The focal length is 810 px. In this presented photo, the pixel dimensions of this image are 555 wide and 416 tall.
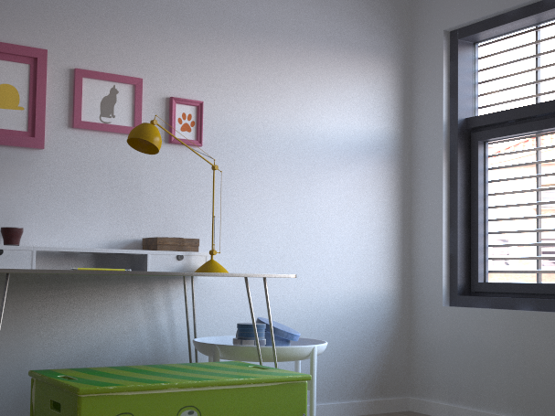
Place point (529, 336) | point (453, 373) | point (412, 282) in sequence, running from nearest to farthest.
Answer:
point (529, 336)
point (453, 373)
point (412, 282)

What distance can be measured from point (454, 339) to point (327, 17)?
73.4 inches

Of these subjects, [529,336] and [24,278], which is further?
[529,336]

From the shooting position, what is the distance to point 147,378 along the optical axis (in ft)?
8.22

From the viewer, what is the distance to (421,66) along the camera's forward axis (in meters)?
4.69

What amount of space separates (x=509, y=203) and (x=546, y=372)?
93 cm

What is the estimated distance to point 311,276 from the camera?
4.27m

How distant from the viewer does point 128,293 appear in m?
3.70

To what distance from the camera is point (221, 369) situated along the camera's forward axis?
2.77m

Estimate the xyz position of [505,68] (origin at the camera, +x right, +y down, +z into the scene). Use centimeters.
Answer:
(122, -75, 441)

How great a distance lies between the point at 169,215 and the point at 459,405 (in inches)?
72.5

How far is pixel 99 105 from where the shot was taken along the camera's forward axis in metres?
3.67

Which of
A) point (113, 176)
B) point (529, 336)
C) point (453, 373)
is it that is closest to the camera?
point (113, 176)

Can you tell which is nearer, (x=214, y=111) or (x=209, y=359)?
(x=209, y=359)

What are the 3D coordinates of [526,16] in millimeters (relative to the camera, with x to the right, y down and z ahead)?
(1251, -966, 4159)

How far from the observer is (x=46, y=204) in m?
3.51

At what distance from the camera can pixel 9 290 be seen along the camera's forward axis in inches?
134

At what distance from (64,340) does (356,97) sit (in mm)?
2078

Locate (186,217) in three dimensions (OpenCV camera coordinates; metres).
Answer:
(-0.44, 0.04, 3.89)

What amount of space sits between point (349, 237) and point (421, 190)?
1.75 ft

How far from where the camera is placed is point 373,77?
15.1 ft

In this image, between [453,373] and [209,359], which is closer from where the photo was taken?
[209,359]

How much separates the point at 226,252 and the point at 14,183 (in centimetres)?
109
